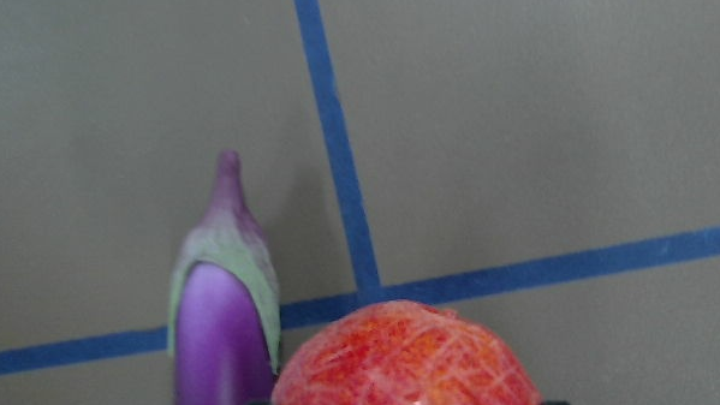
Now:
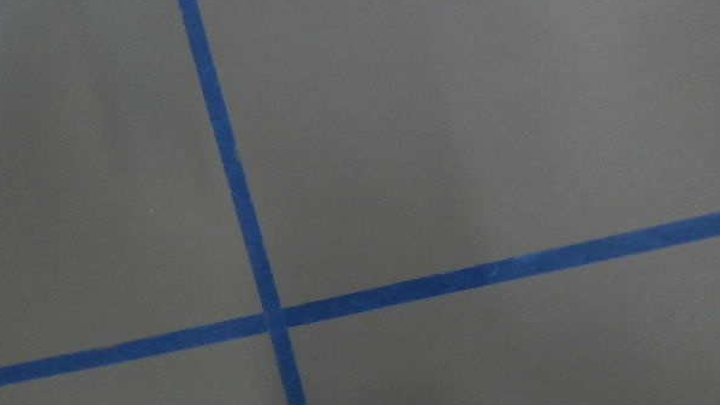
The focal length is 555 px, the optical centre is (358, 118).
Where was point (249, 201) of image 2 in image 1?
[347, 149]
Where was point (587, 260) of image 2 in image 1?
out of view
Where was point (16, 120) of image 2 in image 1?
[58, 41]
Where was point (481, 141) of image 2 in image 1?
[651, 85]
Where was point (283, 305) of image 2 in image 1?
[383, 283]
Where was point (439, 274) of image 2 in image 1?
[591, 250]
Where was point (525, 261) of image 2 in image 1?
[706, 237]
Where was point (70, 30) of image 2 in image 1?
out of view
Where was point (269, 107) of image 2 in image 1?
[380, 36]
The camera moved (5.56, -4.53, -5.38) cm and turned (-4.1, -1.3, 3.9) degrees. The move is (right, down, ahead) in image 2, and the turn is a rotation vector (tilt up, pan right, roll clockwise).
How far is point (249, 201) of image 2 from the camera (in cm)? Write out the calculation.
Same point in image 1: (347, 149)
Lens distortion: small
Corrected for the turn = (347, 149) rotated by (4.1, 1.3, -3.9) degrees = (360, 110)
Disparity in x = 360 - 249 = 111 px
Pixels from centre = 360 - 358 = 2 px
Depth = (focal length · move right - pixels from centre · move ahead) / disparity = (555 · 5.56 - 2 · (-5.38)) / 111 = (3085.8 - (-10.76)) / 111 = 3096.56 / 111 = 27.9 cm
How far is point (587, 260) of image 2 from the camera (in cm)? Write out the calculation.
Same point in image 1: out of view, so can't triangulate
Depth ≈ 24.7 cm
